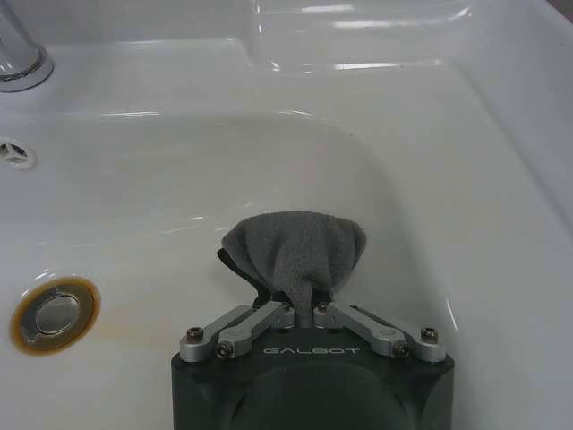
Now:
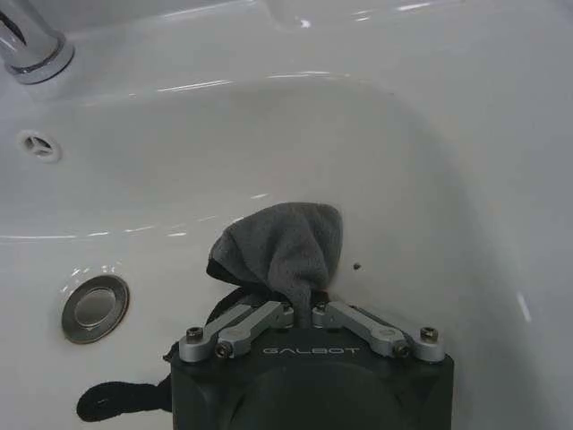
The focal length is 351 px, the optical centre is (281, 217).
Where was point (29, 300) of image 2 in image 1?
out of view
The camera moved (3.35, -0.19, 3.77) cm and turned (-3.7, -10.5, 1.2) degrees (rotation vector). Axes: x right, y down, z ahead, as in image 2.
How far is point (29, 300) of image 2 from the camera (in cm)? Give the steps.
Match in image 1: out of view, so can't triangulate
Depth ≈ 30.1 cm
